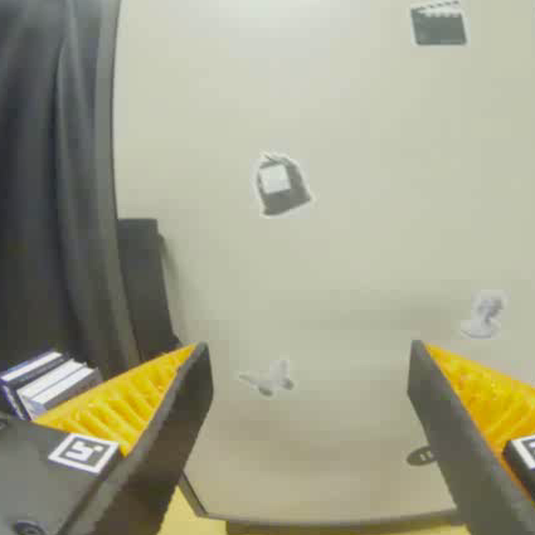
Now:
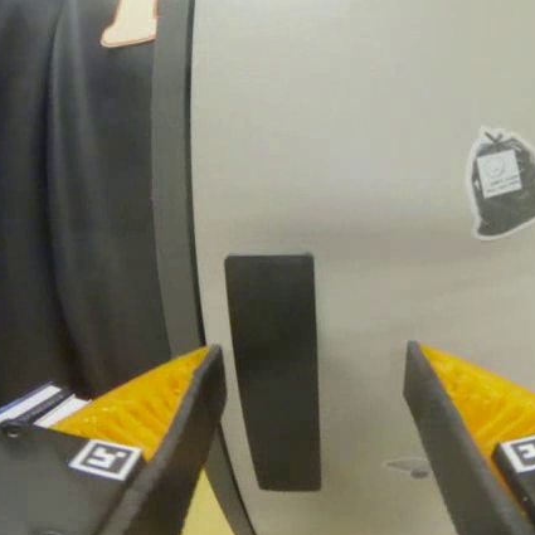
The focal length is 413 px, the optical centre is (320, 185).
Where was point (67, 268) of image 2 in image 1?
[72, 258]
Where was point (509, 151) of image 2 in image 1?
[280, 165]
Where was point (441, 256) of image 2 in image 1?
[241, 226]
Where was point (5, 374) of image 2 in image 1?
[17, 347]
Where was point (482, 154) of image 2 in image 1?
[263, 167]
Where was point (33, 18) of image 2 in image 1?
[37, 43]
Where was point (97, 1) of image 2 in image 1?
[93, 28]
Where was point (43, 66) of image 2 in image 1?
[50, 85]
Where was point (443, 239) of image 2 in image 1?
[242, 217]
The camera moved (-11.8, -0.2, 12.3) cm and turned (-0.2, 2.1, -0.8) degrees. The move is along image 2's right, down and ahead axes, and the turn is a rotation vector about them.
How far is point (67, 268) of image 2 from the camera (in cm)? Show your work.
Same point in image 1: (72, 258)
Lens distortion: too large to triangulate
Depth ≈ 70.2 cm
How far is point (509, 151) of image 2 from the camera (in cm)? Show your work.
Same point in image 1: (280, 165)
Lens distortion: too large to triangulate
Depth ≈ 16.2 cm
